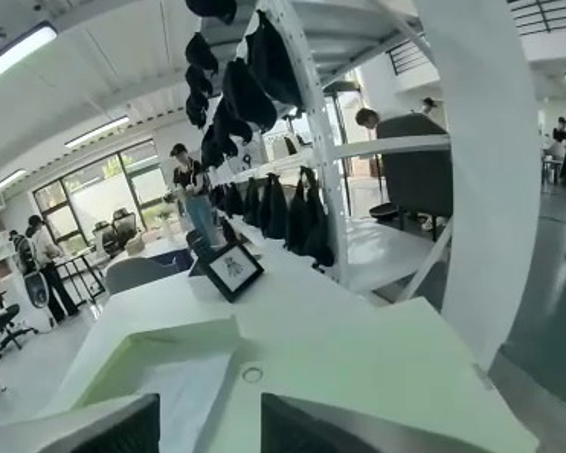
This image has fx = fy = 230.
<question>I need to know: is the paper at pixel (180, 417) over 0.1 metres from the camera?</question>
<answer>yes</answer>
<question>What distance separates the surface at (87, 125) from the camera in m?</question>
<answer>2.88 metres</answer>
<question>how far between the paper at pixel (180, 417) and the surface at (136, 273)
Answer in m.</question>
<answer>1.10 metres</answer>
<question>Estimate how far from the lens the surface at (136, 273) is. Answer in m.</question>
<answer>1.06 metres</answer>
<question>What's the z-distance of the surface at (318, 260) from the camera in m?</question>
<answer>0.63 metres</answer>
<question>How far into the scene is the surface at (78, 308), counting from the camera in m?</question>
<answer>2.20 metres</answer>
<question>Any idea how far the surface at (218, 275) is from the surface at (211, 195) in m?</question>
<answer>1.80 metres</answer>
